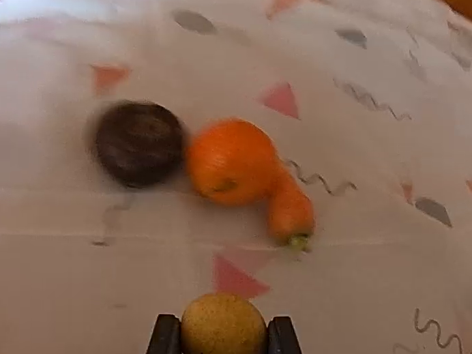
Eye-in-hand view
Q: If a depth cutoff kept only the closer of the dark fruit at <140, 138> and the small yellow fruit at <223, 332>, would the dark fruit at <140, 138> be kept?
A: No.
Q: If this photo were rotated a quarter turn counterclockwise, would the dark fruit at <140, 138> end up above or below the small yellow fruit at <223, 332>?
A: Below.
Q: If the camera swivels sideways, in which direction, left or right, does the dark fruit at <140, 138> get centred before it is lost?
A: Left.
